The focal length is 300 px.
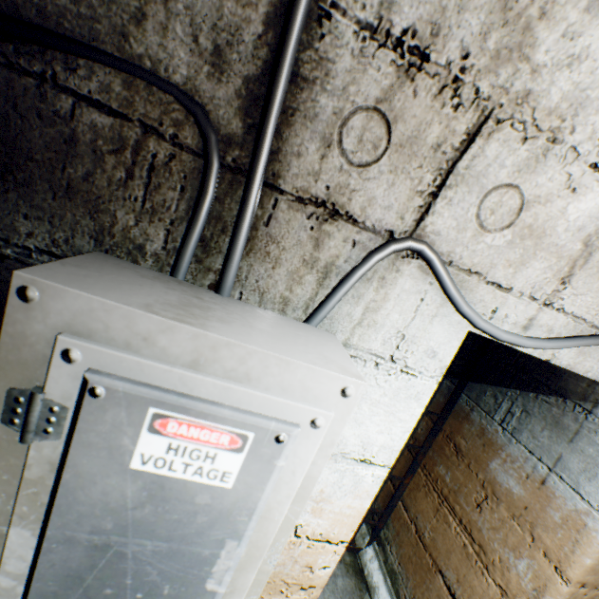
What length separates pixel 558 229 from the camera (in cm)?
79

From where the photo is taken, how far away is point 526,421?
5.59 ft

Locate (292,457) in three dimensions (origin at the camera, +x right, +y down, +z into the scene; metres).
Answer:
(-0.01, 0.30, 0.57)

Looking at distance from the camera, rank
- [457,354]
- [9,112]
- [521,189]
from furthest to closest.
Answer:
[457,354] → [521,189] → [9,112]

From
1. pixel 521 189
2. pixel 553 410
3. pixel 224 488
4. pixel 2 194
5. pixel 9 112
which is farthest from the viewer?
pixel 553 410

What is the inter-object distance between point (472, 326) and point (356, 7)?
2.57 ft

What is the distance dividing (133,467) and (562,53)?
3.56ft

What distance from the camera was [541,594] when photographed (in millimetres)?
1386

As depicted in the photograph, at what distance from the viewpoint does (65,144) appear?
633 millimetres

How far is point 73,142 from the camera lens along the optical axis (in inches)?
24.9

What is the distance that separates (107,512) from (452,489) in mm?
2151

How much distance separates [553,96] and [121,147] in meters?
0.90

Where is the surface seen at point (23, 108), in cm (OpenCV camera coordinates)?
(-55, -38, 60)

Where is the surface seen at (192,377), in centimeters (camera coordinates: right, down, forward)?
(-18, 13, 50)

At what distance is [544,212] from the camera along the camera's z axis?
764 mm

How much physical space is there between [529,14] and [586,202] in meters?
0.45

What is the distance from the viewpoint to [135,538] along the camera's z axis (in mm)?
554

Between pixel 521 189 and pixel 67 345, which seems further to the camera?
pixel 521 189

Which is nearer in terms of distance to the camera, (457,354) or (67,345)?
(67,345)

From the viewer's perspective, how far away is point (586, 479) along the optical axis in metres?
1.38

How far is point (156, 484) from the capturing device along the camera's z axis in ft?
1.74

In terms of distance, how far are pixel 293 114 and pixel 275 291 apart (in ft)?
1.31

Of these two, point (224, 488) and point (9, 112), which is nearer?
point (224, 488)
